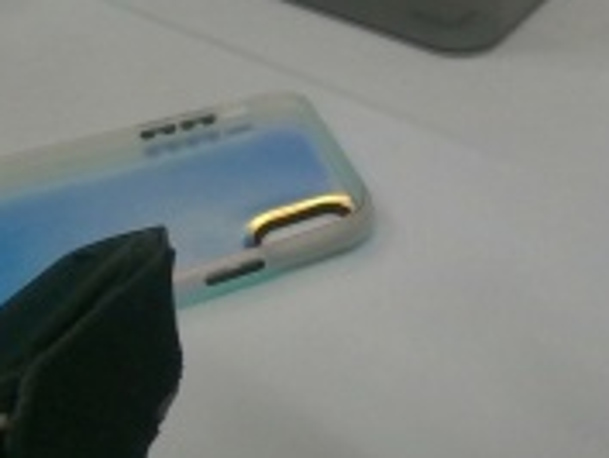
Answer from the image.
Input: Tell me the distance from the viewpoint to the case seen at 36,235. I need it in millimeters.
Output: approx. 229 millimeters
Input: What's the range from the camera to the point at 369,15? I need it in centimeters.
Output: approx. 29.5 centimeters
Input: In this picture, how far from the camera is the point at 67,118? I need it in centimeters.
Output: approx. 27.1 centimeters
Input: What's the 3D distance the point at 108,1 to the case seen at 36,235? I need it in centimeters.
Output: approx. 14.0 centimeters
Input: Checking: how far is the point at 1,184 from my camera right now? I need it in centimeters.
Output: approx. 24.7 centimeters
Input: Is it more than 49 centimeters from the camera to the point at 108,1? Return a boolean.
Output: false
